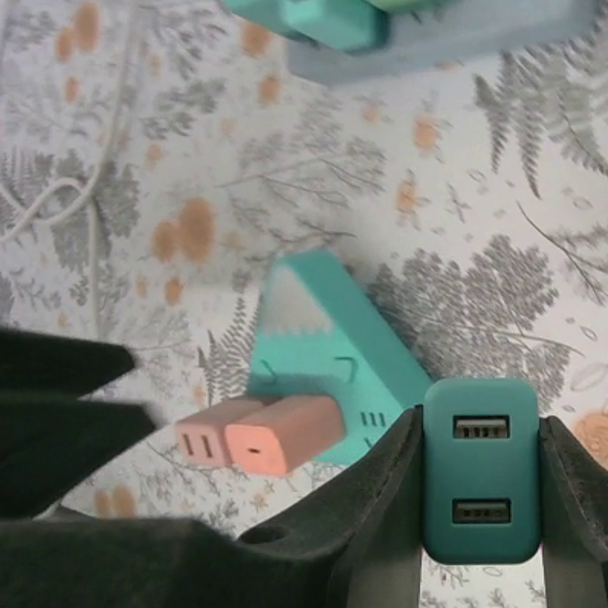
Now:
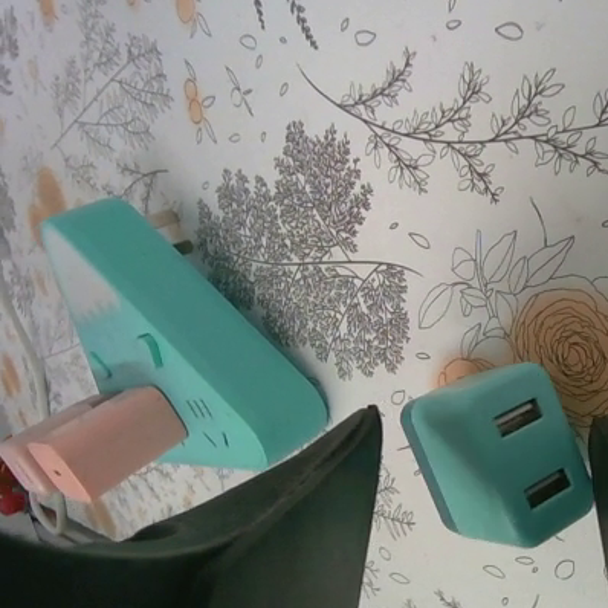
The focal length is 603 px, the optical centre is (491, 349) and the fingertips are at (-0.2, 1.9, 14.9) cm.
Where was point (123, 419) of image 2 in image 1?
[314, 418]
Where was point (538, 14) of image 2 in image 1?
out of view
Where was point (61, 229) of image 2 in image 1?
[293, 266]
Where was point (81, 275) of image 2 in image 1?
[296, 303]
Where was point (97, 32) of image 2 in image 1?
[318, 125]
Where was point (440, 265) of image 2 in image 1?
[602, 352]
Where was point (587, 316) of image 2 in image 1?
out of view
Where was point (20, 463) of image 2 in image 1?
[210, 439]
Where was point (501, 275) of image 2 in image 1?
out of view
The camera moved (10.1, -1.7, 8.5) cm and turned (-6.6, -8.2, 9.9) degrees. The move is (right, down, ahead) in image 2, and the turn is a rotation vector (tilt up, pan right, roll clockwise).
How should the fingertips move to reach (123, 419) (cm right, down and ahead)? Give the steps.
Same point in image 1: (314, 418)
Lens distortion: small
Without the rotation = (314, 418) rotated by (6.6, 8.2, -9.9) degrees = (413, 368)
Parallax in x = 413 - 123 = 290 px
Pixels from centre = 413 - 491 = -78 px
Depth = (focal length * move right - pixels from centre * move ahead) / parallax = (603 * 10.1 - (-78) * 8.5) / 290 = (6090.3 - (-663)) / 290 = 6753.3 / 290 = 23.3 cm
Right of the camera ~ -14.4 cm
Down from the camera ~ 2.8 cm
Offset = (right, down, depth) - fingertips = (-14.4, 2.8, 23.3) - (-0.2, 1.9, 14.9) = (-14.2, 0.9, 8.4) cm
Between the fingers? no
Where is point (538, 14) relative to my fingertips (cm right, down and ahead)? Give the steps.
Same point in image 1: out of view, so can't triangulate
Depth by eye ~ 13.7 cm
Right of the camera = (x - centre x) * depth / focal length = (538 - 491) * 13.7 / 603 = 1.1 cm
Down from the camera = (y - centre y) * depth / focal length = (14 - 349) * 13.7 / 603 = -7.6 cm
Offset = (right, down, depth) - fingertips = (1.1, -7.6, 13.7) - (-0.2, 1.9, 14.9) = (1.3, -9.5, -1.2) cm
Between the fingers? no
